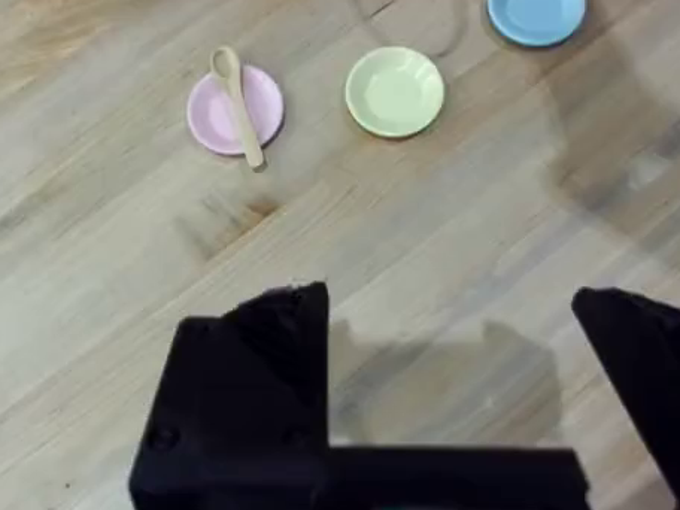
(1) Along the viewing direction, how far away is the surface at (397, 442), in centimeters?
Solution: Estimated at 39.4 cm.
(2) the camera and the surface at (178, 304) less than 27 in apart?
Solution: Yes
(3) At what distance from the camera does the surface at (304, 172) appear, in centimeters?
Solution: Looks like 44.0 cm.
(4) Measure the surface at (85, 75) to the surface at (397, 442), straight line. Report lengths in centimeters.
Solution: Roughly 39.7 cm.
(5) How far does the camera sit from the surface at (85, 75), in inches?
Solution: 18.3 in, roughly.
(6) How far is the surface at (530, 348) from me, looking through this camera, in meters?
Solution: 0.404 m or so.
